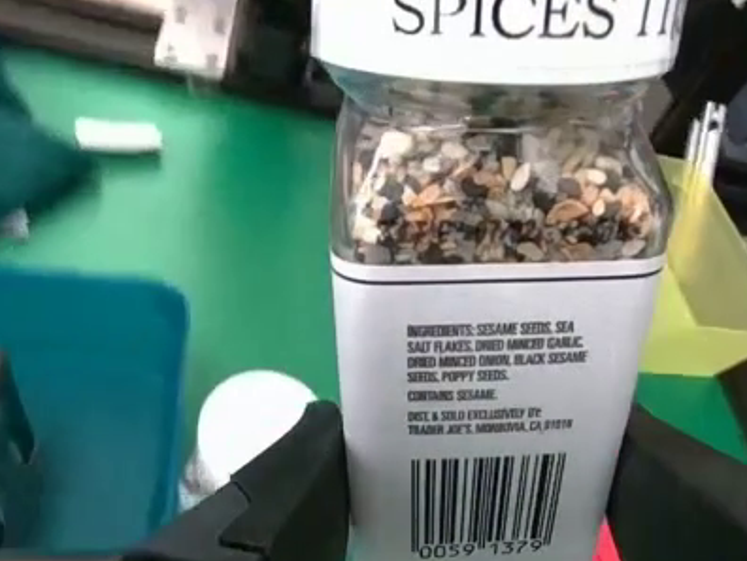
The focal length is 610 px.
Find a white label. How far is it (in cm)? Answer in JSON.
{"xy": [487, 274], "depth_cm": 7.2}
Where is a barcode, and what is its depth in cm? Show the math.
Location: (483, 501)
Edge pixels: (412, 505), (557, 500)
Span in the image = √((557 - 412)² + (505 - 500)²) = 145 px
Actual span ≈ 2.2 cm
Distance from the camera = focal length × actual span / span in the image = 610 × 2.2 / 145 = 9.3 cm
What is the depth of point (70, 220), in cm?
36.5
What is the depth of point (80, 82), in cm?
43.6
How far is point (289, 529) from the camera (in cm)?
6.3
